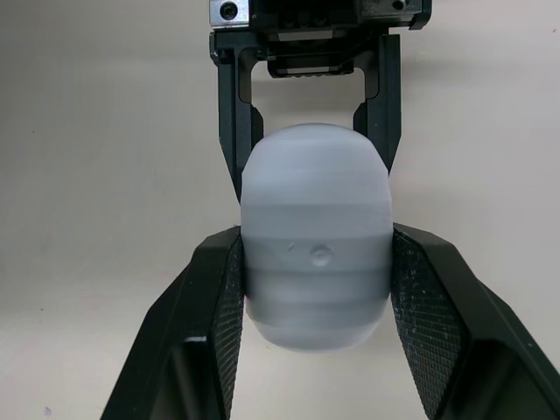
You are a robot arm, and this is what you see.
Depth of the point at [327, 33] from the viewer? Tell me briefly.
The depth is 12.3 cm.

Between the point at [427, 320] and the point at [375, 170], which is at greater depth? Tell me briefly.
The farther one is the point at [375, 170].

What's the 3D distance the point at [241, 203] to the point at [308, 278]? Tell me briefly.
2.8 cm

Range to the point at [308, 278]? Tell me briefly.
The camera is 8.5 cm from the point at [308, 278].

Which is the more distant of the point at [241, 203] and the point at [253, 45]? Tell me briefly.
That's the point at [253, 45].

